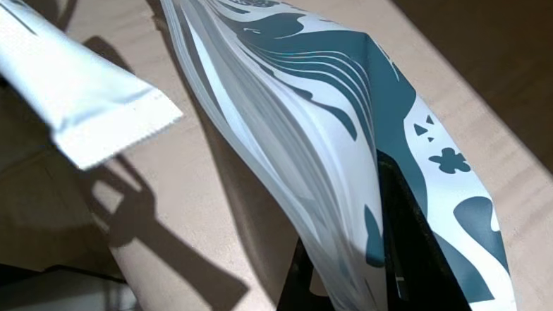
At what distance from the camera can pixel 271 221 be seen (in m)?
0.228

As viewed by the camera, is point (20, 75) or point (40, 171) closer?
point (20, 75)

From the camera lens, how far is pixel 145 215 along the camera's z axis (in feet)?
0.769

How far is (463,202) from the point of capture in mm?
112

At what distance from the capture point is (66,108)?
0.073 meters

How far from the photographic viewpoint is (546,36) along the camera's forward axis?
0.892ft

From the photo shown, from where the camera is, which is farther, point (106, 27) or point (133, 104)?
point (106, 27)

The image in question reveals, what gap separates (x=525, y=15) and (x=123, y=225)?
271mm

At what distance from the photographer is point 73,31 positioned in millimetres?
282

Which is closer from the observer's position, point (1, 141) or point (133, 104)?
point (133, 104)

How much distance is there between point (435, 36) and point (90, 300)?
66.0cm

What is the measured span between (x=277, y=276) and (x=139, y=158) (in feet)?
0.315

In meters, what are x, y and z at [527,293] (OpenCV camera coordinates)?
(0.122, 0.067, 0.207)

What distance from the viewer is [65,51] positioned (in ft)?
0.260

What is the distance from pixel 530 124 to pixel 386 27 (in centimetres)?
10.3

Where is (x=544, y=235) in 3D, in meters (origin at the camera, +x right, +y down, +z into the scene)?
(0.138, 0.041, 0.219)

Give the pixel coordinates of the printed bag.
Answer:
(302, 96)

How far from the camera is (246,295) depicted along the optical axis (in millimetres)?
213
